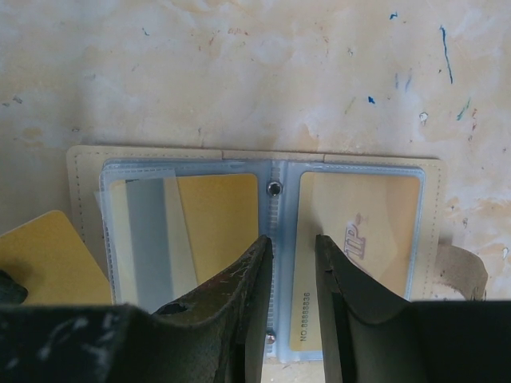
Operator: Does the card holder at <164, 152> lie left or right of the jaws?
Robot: Left
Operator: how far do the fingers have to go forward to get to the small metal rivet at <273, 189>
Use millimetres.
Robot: ~17 mm
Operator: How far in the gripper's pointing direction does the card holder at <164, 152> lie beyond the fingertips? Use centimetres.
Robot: ~2.5 cm
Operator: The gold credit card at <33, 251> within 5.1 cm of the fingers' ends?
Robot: No
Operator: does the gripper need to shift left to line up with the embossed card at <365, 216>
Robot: No
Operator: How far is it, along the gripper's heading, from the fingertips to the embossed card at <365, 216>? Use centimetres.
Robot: ~1.4 cm
